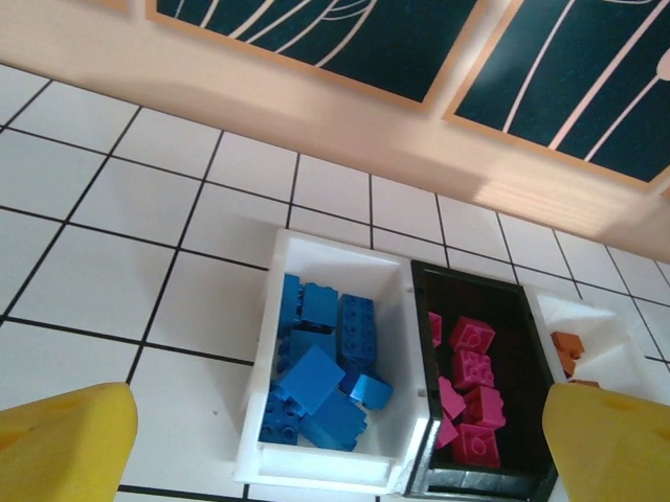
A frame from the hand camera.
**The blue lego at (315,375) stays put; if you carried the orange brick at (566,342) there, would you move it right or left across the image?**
left

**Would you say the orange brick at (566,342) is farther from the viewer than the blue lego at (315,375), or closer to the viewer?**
farther

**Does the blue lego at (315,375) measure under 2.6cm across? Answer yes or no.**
no

